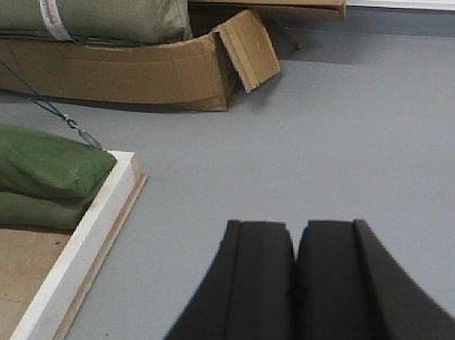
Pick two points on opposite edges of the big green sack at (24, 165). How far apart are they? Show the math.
Physical size ≈ 15.7 cm
Endpoints: (21, 193), (30, 129)
Size in the image = √((30 − 21)² + (193 − 129)²) = 65 px
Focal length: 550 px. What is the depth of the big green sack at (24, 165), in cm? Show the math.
Distance = focal length × physical size ÷ size in the image = 550 × 15.7 ÷ 65 = 132.8 cm
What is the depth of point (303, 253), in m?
0.118
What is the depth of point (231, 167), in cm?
149.7
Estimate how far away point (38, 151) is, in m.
1.264
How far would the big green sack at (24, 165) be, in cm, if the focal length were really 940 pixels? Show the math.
Distance = focal length × physical size ÷ size in the image = 940 × 15.7 ÷ 65 = 227.0 cm
